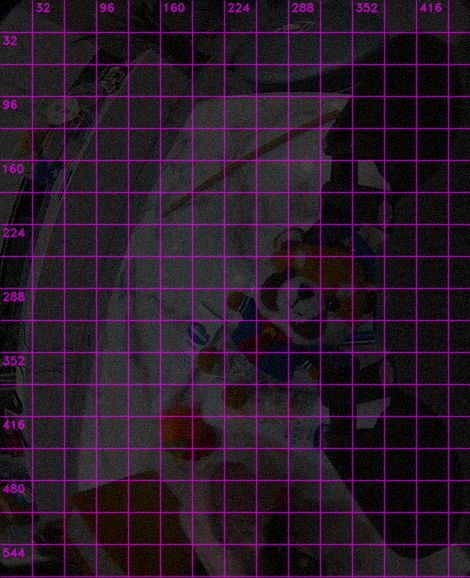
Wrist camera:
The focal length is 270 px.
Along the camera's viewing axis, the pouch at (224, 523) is 11.7cm out.
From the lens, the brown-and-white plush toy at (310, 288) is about 12.5cm away.
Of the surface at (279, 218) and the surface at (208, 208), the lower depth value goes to the surface at (279, 218).
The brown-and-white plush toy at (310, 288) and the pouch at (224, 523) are 14.5cm apart.
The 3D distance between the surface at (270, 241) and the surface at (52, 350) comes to 129.9cm.
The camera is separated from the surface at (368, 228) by 17.1cm.
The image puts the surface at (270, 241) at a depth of 22.1cm.
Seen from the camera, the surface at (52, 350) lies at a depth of 105.2cm.
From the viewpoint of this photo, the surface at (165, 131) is 106.3cm away.
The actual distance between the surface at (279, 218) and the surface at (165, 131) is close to 116.1cm.
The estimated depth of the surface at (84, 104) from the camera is 85.1cm.
